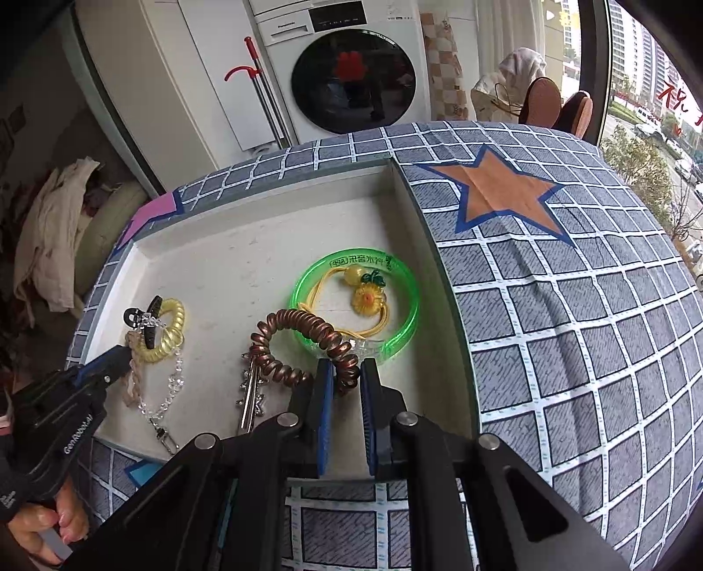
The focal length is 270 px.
Identify the one closer to the camera: the surface at x=558, y=204 or the surface at x=271, y=106.
the surface at x=558, y=204
Is the surface at x=337, y=212 less than 5 inches away from where the picture was taken?
no
Where along the depth axis is the surface at x=507, y=210, counting from the camera?
approx. 7.4 inches
